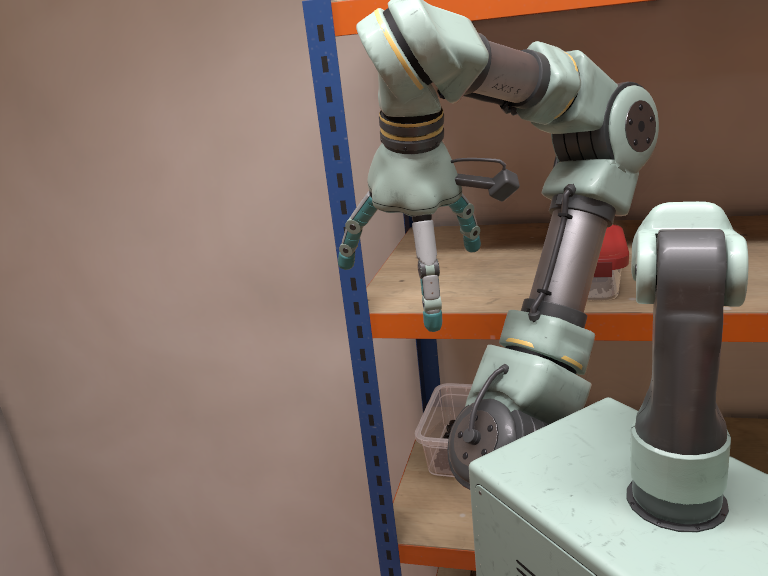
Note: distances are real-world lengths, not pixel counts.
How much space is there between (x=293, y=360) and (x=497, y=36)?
2.759 feet

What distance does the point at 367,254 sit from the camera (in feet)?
4.78

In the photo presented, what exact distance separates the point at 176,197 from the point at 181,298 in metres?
0.25

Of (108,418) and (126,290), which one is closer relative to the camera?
(126,290)

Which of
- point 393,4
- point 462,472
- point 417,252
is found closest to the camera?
point 393,4

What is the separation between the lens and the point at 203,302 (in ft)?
5.27

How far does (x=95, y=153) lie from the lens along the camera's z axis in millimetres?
1530

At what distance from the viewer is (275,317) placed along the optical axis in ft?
5.16

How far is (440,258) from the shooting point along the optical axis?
3.921 feet

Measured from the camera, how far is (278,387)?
5.395 feet

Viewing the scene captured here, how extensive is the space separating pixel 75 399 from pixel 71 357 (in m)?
0.13

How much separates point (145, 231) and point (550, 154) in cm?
92.1

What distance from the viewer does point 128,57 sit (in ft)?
4.68

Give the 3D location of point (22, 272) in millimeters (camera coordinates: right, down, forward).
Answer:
(-908, -39, 1708)

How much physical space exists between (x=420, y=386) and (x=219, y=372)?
20.26 inches

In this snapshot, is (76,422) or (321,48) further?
(76,422)

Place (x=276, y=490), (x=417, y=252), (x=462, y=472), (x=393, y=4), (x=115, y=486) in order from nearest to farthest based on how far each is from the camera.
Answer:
(x=393, y=4), (x=417, y=252), (x=462, y=472), (x=276, y=490), (x=115, y=486)

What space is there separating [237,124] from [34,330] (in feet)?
2.72

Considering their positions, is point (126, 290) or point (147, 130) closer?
point (147, 130)

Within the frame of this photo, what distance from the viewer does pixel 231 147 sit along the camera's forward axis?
1444 mm

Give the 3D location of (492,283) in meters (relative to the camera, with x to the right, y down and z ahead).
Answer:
(0.168, -0.007, 1.055)

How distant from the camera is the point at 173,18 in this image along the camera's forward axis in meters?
1.37

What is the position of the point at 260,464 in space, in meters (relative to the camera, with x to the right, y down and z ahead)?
(-0.317, 0.454, 1.748)
